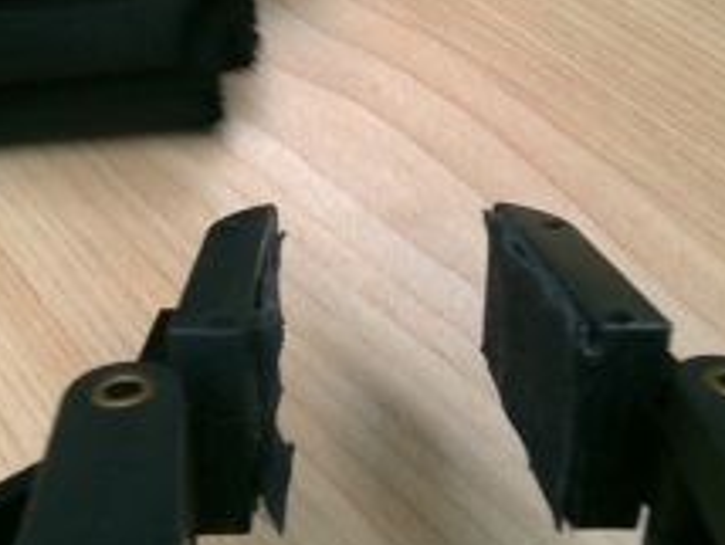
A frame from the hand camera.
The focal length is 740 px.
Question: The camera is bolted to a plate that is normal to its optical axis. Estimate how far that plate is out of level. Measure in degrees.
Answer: 24

